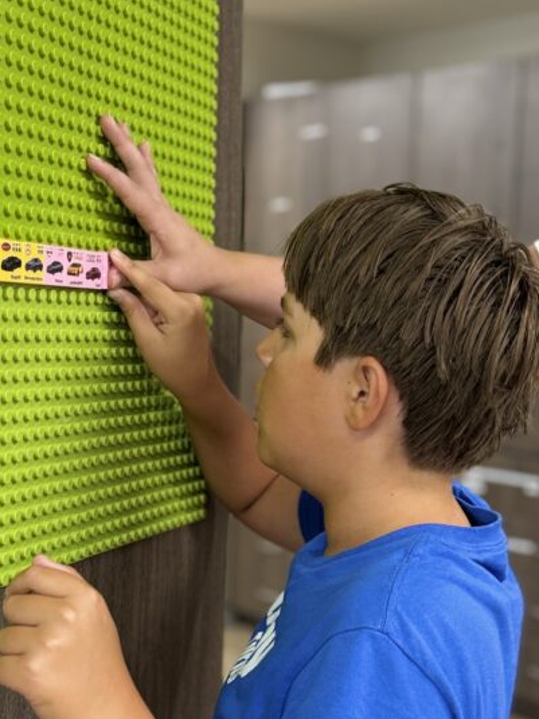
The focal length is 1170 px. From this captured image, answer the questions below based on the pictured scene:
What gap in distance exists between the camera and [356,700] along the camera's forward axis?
0.73m

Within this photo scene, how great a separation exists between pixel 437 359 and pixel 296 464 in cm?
14

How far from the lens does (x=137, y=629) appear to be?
1.13 metres

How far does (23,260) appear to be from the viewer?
0.88 m

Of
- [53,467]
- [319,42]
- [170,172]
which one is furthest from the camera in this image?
[319,42]

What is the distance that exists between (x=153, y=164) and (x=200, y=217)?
0.48ft

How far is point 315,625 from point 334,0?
5048 millimetres

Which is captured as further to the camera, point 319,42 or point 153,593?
point 319,42

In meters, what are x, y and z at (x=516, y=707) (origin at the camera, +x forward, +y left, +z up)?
(4.22, -0.91, -1.29)

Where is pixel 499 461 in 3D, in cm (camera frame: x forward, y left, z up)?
(422, -84, -37)

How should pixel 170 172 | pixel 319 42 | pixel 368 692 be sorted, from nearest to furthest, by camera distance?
pixel 368 692 < pixel 170 172 < pixel 319 42

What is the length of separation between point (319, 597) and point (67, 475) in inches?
9.6

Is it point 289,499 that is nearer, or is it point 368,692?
point 368,692

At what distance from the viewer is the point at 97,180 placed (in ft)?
3.29

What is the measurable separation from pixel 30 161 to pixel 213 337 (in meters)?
0.39

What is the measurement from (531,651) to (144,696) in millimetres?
3189

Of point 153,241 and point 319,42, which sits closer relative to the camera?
point 153,241

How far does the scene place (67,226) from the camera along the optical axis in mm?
959

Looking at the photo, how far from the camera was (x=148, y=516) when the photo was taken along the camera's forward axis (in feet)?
3.70

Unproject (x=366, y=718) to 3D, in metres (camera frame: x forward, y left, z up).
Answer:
(0.73, -0.06, -0.23)

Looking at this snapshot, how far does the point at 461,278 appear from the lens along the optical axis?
86cm

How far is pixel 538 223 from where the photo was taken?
4148 mm

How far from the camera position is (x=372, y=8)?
567cm
